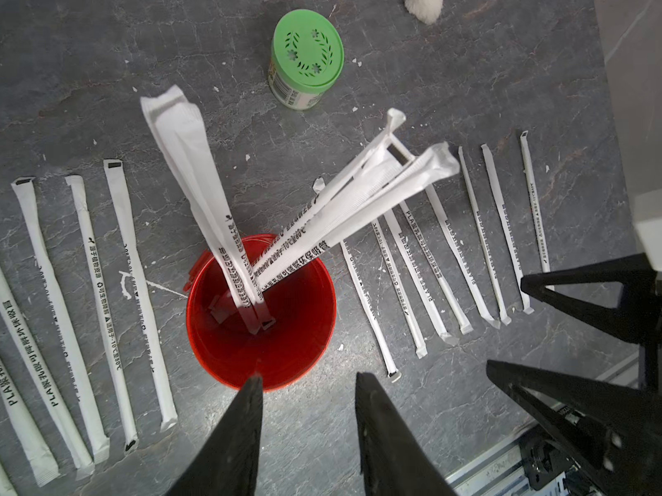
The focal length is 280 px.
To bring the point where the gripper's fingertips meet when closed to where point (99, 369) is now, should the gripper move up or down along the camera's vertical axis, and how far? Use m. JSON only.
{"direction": "down", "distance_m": 0.053}

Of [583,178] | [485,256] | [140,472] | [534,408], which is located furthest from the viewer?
[583,178]

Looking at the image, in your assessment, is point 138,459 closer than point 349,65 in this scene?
Yes

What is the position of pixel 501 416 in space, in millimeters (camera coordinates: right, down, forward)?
(228, 212, 405)

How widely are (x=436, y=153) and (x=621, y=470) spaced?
0.175 m

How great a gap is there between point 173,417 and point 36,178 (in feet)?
0.748

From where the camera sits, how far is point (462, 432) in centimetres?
38.1

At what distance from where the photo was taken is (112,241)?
0.768 feet

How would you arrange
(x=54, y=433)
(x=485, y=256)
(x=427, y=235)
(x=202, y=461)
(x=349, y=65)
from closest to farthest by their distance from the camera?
(x=202, y=461)
(x=54, y=433)
(x=349, y=65)
(x=427, y=235)
(x=485, y=256)

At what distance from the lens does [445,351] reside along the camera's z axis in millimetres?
370

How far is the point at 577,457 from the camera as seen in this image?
17.0cm

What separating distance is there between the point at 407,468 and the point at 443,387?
1.146 ft

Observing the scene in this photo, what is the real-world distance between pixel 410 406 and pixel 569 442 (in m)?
0.199

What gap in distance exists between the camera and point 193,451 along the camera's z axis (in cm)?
26.2

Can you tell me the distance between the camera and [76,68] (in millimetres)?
222

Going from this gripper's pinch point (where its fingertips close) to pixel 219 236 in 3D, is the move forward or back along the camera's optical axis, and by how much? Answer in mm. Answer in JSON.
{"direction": "forward", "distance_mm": 40}

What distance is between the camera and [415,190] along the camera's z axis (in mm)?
127

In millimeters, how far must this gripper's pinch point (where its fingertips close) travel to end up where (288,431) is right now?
242

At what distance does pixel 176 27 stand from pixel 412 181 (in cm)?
28.3

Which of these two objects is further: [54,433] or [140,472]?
[140,472]

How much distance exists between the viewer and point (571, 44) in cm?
45.9

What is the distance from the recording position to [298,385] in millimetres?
299

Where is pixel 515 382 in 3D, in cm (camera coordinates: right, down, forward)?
(11.4, 7.9, 18.7)

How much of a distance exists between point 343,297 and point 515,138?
0.333 metres

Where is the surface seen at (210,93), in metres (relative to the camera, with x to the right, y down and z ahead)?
(-0.120, -0.144, 0.263)

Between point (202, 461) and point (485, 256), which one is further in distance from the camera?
point (485, 256)

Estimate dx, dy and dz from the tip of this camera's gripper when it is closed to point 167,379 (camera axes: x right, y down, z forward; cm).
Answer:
(-14.3, 6.6, 15.2)
